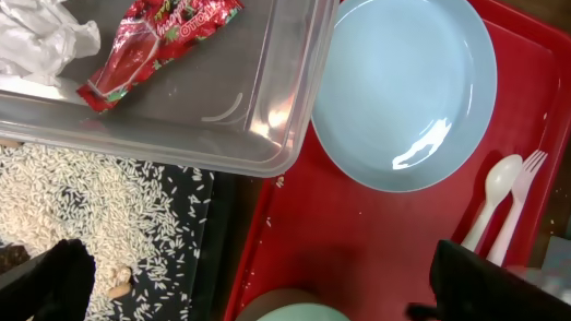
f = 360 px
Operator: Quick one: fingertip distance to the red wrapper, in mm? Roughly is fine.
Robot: 211
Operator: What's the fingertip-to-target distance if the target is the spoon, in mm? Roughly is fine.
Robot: 346
